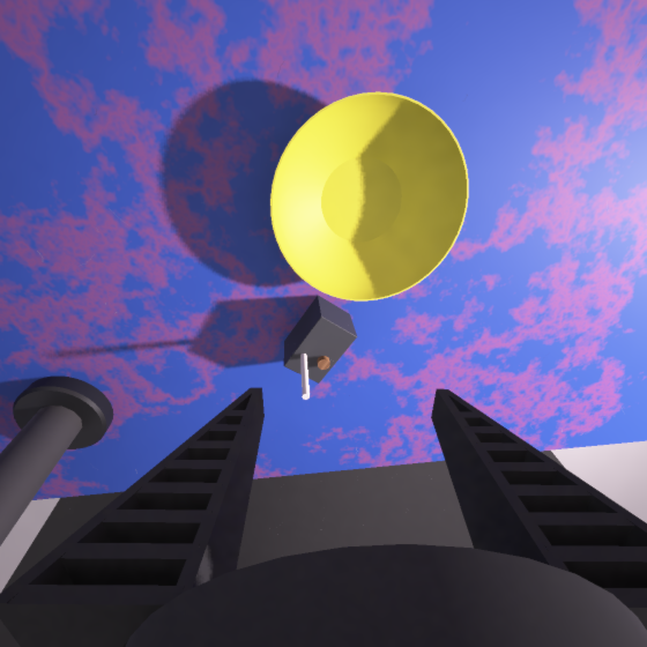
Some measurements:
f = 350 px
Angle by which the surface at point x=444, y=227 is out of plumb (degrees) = 40
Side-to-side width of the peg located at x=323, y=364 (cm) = 1.2
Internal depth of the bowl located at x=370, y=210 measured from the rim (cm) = 3.9
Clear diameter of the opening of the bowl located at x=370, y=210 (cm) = 15.1
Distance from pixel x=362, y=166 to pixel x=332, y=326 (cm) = 13.7
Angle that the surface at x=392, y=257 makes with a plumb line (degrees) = 51
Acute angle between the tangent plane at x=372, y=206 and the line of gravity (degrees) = 90
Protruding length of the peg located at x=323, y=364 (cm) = 0.6
